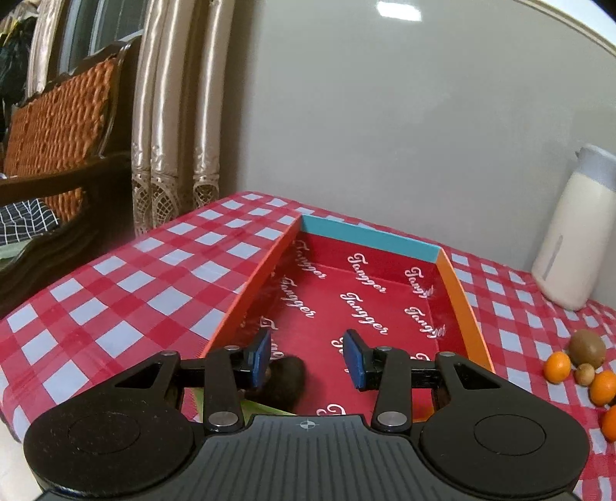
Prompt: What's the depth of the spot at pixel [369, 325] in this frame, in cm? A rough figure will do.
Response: Somewhere near 25 cm.

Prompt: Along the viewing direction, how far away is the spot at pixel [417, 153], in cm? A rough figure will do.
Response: 45 cm from the camera.

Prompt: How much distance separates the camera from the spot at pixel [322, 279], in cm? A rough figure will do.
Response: Around 30 cm.

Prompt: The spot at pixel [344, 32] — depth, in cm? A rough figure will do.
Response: 40 cm, roughly.

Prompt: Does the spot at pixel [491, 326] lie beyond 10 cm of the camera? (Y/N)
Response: Y

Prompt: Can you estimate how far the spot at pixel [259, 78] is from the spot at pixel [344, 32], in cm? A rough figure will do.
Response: Looks like 20 cm.

